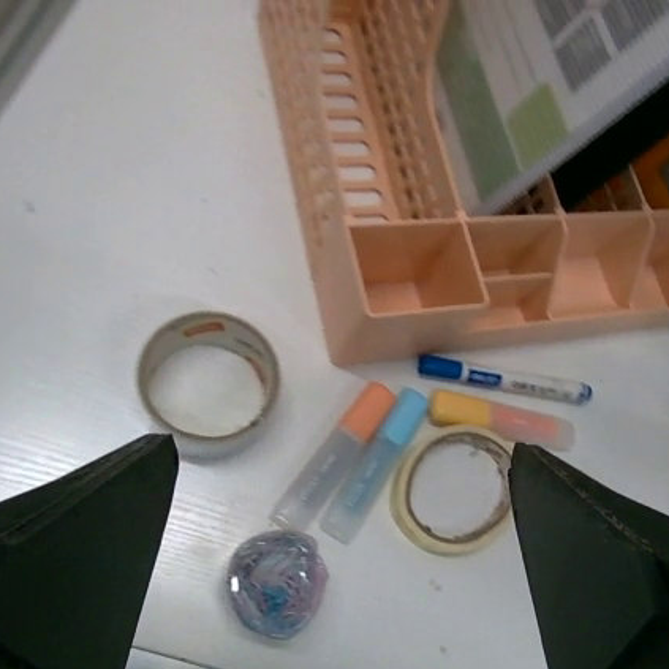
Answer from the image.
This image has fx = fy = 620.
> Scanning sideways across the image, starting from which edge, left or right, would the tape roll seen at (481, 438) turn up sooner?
right
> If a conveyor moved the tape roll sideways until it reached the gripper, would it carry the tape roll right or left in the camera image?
left
